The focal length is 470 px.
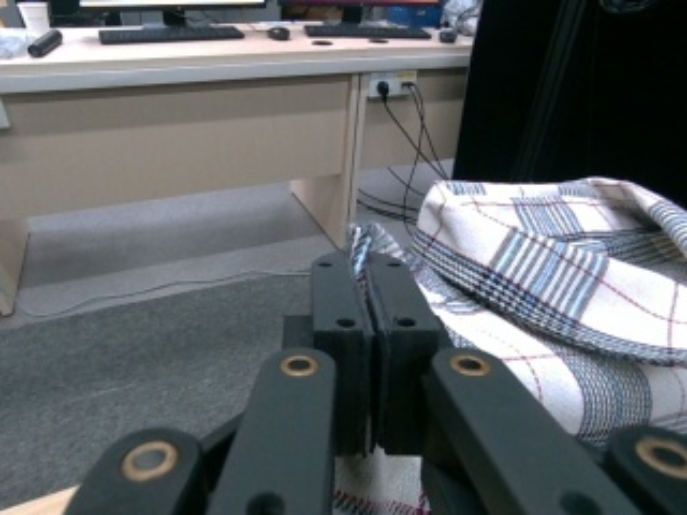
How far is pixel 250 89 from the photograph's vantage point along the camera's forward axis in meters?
1.358

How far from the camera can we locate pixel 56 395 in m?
1.179

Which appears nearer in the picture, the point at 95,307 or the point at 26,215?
the point at 26,215

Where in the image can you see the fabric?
[595,290]

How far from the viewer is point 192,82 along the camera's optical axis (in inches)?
49.73

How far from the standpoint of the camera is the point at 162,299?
60.50 inches

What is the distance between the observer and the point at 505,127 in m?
1.467

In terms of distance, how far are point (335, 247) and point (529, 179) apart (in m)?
0.764

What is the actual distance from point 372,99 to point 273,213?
758mm

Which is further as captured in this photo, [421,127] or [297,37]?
[421,127]

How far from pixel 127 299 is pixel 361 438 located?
5.314 ft

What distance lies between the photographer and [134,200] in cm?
138.5

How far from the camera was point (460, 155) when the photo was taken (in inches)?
61.05

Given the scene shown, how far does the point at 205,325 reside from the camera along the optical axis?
145.4 centimetres

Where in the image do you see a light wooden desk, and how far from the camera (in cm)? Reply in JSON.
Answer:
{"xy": [142, 119], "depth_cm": 127.0}

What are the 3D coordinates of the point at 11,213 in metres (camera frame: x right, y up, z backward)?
(-0.937, 0.124, -1.255)

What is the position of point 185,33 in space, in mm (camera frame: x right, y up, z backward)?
(-509, 723, -1466)

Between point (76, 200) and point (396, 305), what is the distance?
146.6 centimetres

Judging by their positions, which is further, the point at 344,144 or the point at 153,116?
the point at 344,144
